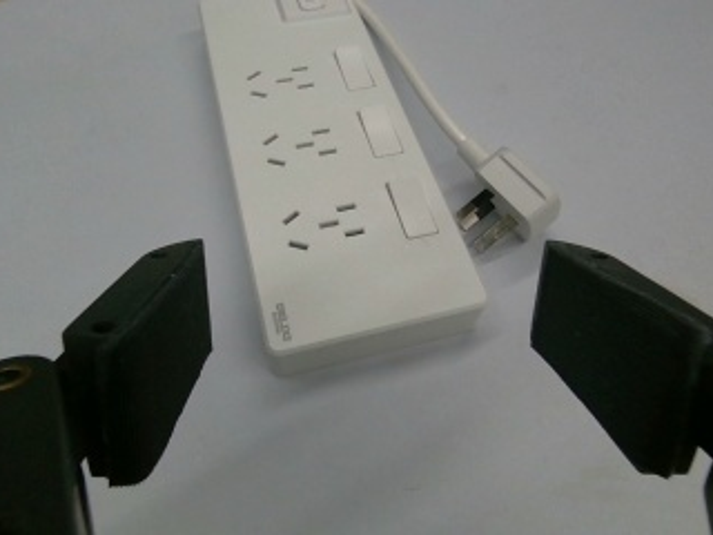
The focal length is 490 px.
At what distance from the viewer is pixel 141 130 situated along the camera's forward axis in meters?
0.25

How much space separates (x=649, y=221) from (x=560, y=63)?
0.11 metres

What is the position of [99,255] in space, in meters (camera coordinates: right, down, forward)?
(-0.117, -0.006, 0.214)

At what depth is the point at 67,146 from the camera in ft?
0.80

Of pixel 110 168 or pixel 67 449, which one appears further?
pixel 110 168

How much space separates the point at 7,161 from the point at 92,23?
0.365 ft

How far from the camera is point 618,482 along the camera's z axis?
0.588 ft

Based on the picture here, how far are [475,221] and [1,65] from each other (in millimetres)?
280

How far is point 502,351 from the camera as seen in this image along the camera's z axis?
0.20 m

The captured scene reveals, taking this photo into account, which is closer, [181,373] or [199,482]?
[181,373]

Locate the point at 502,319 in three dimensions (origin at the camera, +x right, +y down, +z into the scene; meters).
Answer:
(0.062, 0.022, 0.208)

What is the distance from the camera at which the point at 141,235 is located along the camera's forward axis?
220 mm

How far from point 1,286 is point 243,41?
0.17 meters

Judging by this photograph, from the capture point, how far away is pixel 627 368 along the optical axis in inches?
3.14

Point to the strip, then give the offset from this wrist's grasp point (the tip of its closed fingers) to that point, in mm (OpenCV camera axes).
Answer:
[348, 190], offset (-10, -35, 96)

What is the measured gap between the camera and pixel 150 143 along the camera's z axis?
247 mm

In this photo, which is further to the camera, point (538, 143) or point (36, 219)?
point (538, 143)

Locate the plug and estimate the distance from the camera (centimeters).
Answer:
(513, 195), 20.2 centimeters

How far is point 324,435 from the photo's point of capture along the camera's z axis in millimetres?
182
